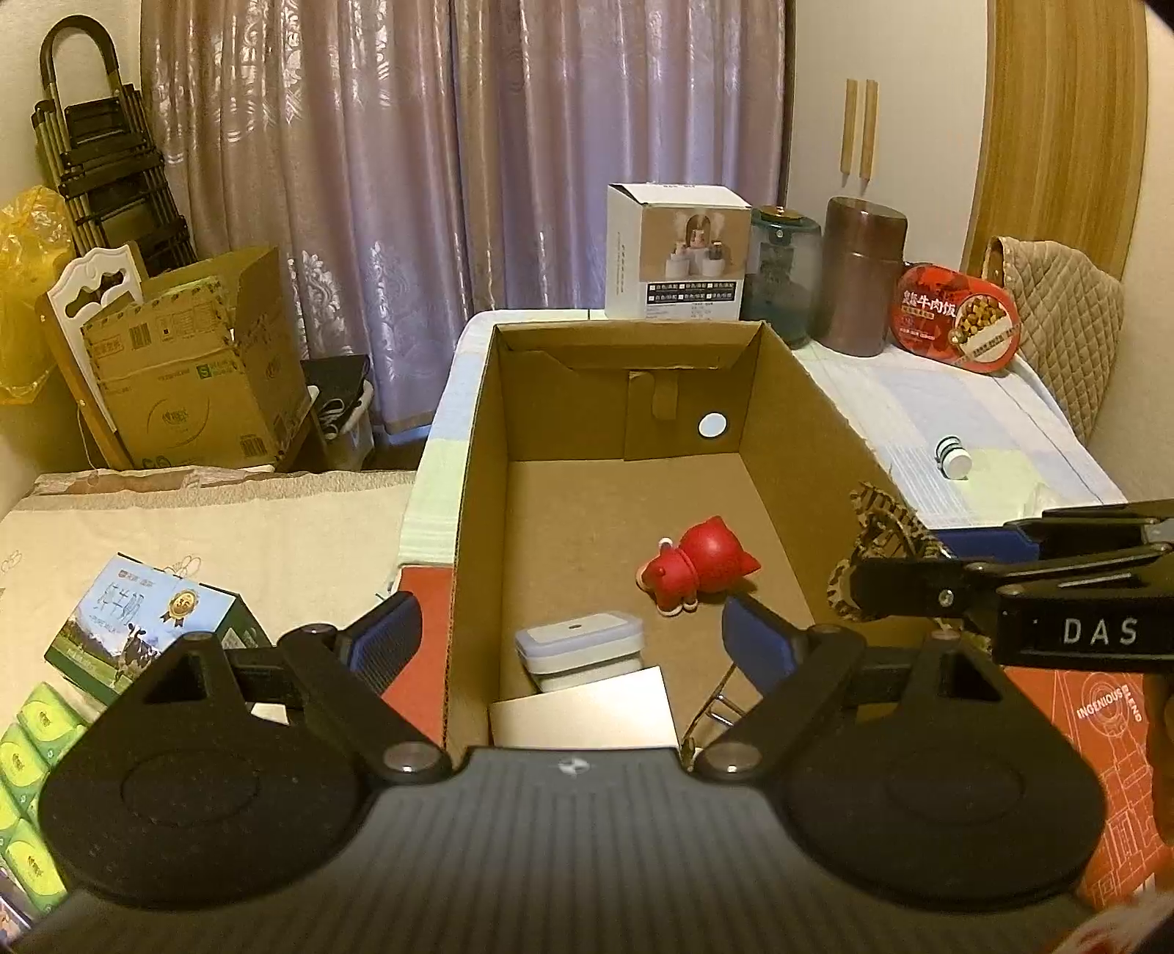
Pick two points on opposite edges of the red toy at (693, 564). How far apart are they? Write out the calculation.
True size ≈ 6.6 cm
Opposite edges: (650, 593), (736, 537)
Size in pixels = √((736 - 650)² + (593 - 537)²) = 103 px
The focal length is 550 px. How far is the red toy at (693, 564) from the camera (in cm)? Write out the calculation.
Distance = focal length · true size / size in pixels = 550 · 6.6 / 103 = 35.2 cm
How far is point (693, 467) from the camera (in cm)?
46.6
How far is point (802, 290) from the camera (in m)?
0.602
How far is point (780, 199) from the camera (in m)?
1.349
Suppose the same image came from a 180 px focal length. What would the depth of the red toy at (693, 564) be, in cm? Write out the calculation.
Distance = focal length · true size / size in pixels = 180 · 6.6 / 103 = 11.5 cm
